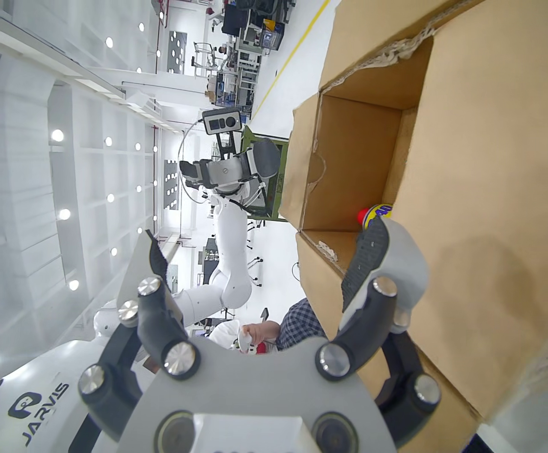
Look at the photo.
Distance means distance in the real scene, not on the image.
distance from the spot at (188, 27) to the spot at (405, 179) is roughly 7.878 m
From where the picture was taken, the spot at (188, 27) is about 5.439 m away.
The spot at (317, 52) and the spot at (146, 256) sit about 2.769 m from each other.
